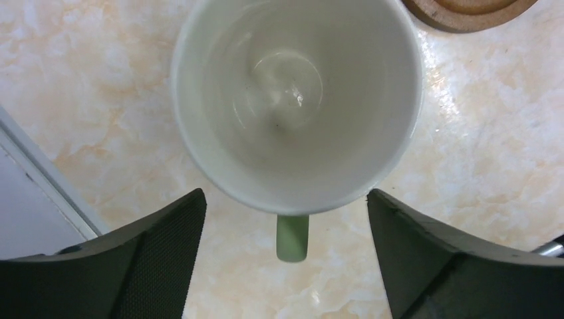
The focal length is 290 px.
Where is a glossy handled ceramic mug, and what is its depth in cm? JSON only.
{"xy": [296, 70], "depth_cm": 18.1}
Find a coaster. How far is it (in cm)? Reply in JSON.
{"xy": [453, 16], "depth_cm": 18.0}
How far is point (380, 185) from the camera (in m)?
0.22
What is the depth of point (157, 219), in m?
0.10
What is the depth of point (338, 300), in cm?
24.1
